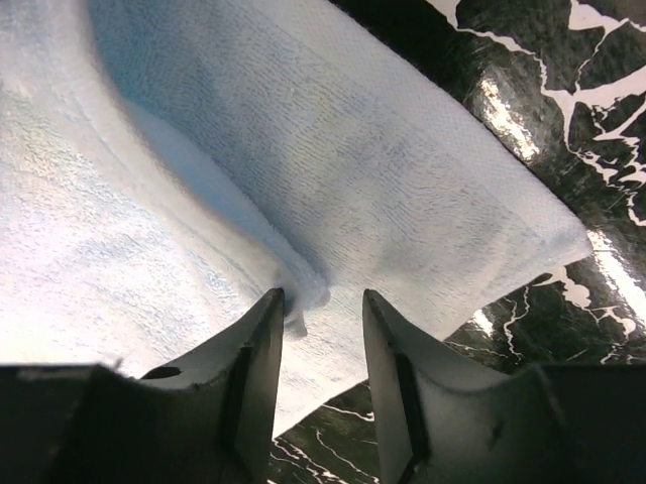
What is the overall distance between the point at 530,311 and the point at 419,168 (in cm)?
7.9

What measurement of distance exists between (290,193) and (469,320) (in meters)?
0.093

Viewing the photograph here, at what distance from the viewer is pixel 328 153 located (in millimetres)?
132

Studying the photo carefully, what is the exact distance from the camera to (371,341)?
0.122 meters

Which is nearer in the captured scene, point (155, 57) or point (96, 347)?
point (155, 57)

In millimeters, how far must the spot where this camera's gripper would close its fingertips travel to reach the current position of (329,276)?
17

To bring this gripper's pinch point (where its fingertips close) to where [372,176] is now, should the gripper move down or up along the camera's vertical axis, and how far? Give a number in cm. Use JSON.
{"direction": "up", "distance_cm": 4.3}

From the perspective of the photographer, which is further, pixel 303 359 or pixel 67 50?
pixel 303 359

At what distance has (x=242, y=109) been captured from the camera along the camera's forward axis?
0.128 m

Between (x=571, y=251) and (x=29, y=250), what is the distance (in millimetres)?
230

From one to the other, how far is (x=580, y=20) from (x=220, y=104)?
0.337 ft

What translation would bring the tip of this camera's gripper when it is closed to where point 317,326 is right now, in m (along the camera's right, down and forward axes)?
(-0.003, 0.018, 0.036)

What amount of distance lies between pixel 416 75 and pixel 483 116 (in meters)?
0.024

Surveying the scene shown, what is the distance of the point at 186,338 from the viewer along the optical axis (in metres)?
0.204

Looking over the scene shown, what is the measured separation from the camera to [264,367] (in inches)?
4.07

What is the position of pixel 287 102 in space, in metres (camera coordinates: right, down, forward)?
(-0.012, -0.045, 0.124)

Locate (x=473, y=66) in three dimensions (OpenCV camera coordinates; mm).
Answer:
(40, -50, 108)

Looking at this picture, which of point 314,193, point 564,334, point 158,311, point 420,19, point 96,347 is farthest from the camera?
point 96,347

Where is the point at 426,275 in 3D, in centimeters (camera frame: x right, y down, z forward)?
(3.8, 1.1, 15.3)

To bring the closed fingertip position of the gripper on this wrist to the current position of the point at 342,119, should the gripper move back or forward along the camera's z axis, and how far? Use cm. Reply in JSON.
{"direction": "back", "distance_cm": 2.6}

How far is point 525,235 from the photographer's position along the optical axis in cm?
13.5

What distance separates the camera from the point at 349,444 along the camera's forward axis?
0.260 meters

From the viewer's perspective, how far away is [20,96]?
0.133m

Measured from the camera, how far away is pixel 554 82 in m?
0.106

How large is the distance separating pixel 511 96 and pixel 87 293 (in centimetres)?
20.6

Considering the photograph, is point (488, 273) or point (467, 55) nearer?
point (467, 55)

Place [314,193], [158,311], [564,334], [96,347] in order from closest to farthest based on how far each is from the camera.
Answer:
1. [314,193]
2. [564,334]
3. [158,311]
4. [96,347]
